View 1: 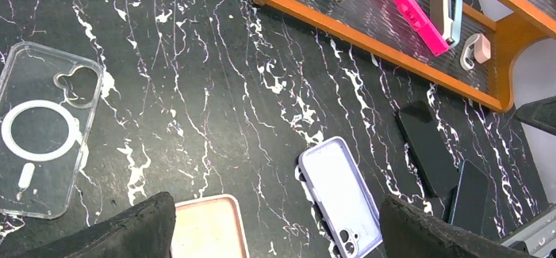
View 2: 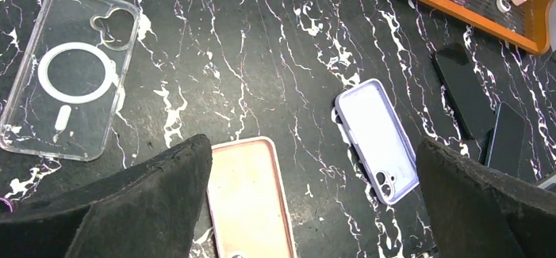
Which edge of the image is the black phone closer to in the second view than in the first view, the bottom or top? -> top
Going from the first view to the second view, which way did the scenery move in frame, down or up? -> up
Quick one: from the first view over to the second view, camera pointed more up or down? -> down
